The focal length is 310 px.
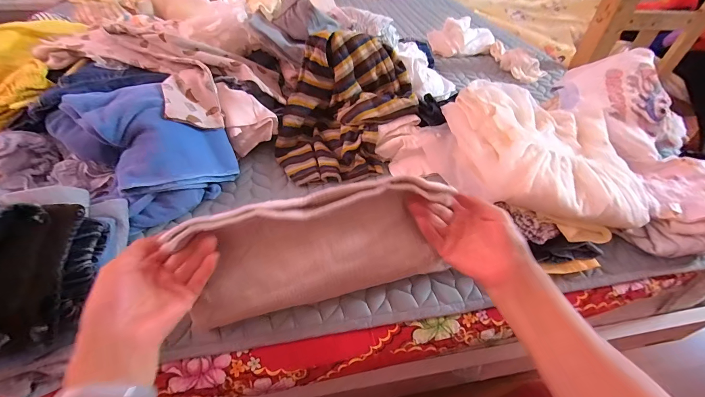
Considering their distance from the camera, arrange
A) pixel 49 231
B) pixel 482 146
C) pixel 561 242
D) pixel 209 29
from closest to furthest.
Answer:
1. pixel 49 231
2. pixel 561 242
3. pixel 482 146
4. pixel 209 29

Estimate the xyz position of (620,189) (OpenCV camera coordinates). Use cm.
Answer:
(37.1, -1.3, 43.2)

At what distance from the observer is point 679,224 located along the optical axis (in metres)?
0.456

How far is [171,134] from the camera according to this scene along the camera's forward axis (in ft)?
1.540

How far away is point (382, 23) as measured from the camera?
683 millimetres

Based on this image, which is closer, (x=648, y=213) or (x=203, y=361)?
(x=203, y=361)

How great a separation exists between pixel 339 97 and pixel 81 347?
1.665 ft

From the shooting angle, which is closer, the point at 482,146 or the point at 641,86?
the point at 482,146

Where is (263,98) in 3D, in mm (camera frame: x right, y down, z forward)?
(-175, -197, 618)

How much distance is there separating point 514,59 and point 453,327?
2.567 ft

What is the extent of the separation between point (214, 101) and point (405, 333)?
18.40 inches

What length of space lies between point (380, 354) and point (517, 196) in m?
0.271

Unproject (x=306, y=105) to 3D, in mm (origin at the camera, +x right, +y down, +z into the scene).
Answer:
(-89, -179, 601)

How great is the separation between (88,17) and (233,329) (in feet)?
2.991

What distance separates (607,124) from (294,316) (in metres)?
0.612

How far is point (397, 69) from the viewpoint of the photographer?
0.613 meters

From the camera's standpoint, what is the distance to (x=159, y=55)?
1.776 ft

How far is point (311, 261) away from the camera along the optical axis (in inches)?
14.11

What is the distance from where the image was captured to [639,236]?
18.25 inches

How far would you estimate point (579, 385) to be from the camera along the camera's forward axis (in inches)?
11.86

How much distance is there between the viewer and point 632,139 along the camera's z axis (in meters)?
0.539

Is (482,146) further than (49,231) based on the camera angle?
Yes

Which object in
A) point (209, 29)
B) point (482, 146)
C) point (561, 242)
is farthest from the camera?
point (209, 29)
